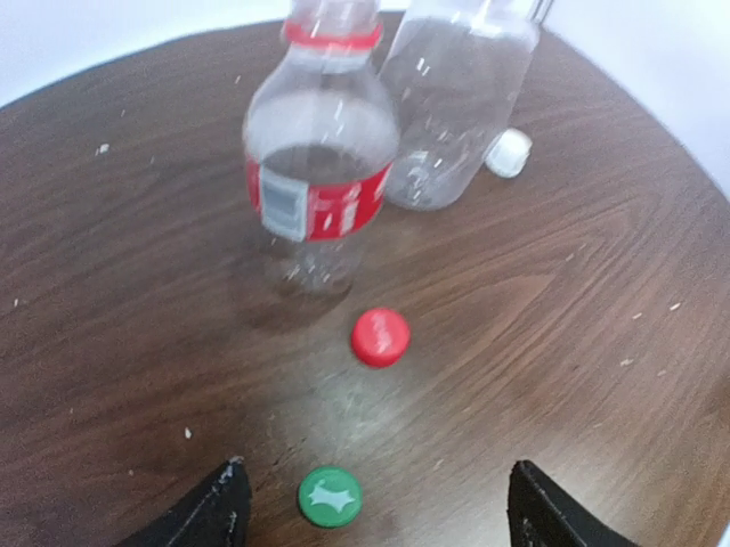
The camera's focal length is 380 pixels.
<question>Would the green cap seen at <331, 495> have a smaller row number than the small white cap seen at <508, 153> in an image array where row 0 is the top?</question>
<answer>No.</answer>
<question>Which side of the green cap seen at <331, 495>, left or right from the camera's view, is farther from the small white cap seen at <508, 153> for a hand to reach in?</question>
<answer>Left.</answer>
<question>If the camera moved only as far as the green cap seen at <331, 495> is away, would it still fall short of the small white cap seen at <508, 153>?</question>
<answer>Yes.</answer>
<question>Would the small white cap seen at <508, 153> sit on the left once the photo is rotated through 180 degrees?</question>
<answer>Yes.</answer>
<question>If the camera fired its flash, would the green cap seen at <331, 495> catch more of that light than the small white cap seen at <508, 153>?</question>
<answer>Yes.</answer>
